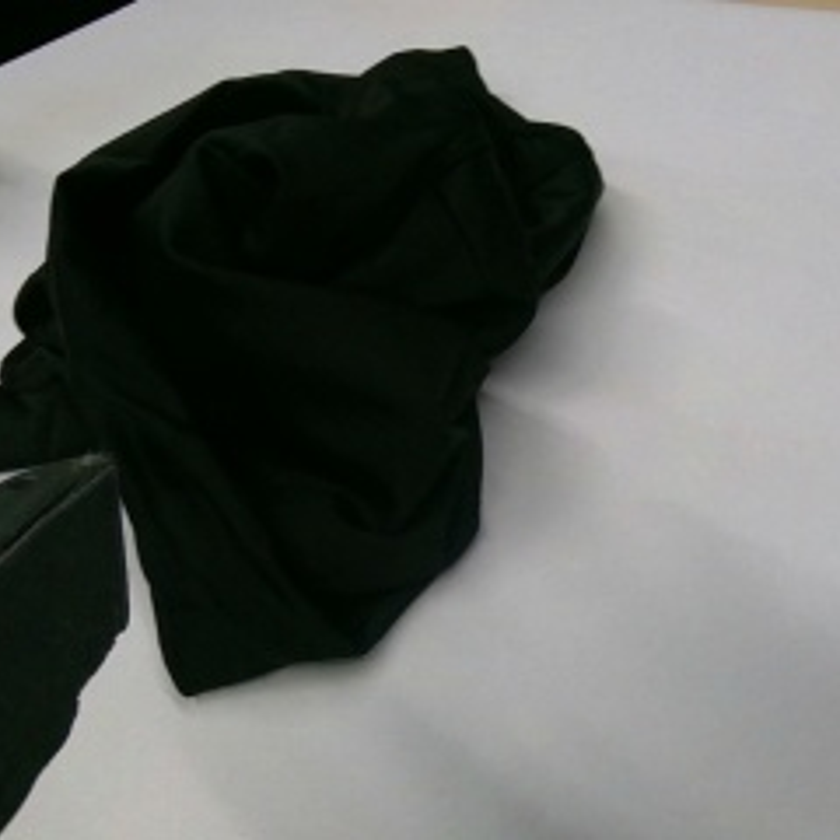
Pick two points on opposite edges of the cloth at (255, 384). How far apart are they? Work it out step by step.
Physical span ≈ 15.9 cm
Opposite edges: (158, 630), (383, 61)
Span in the image = √((383 - 158)² + (630 - 61)²) = 612 px
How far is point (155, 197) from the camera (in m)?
0.182
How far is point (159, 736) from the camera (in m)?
0.165
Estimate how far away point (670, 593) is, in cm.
16.5
